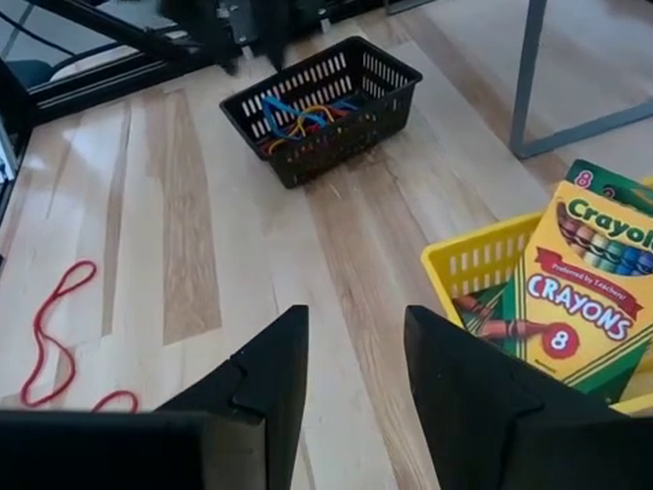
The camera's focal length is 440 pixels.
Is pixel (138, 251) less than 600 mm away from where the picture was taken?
Yes.
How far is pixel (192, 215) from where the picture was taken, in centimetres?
About 40.6 cm.
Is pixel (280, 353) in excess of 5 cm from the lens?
Yes.
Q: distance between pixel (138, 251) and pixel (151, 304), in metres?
About 0.066 m.
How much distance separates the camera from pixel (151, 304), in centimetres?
About 35.0 cm.
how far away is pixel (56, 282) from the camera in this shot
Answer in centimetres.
About 38.8 cm.
